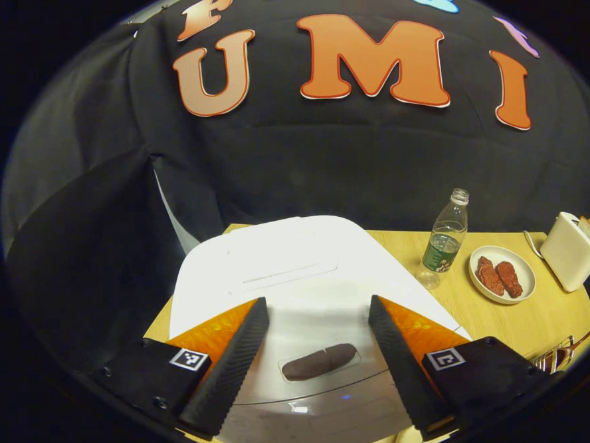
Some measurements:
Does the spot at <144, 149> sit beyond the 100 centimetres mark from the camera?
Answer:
No
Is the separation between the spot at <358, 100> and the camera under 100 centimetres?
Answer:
Yes
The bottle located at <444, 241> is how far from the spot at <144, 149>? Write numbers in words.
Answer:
Ninety-six centimetres
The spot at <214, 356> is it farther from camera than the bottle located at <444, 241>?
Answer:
No
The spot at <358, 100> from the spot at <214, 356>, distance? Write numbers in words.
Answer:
Fifty-four centimetres
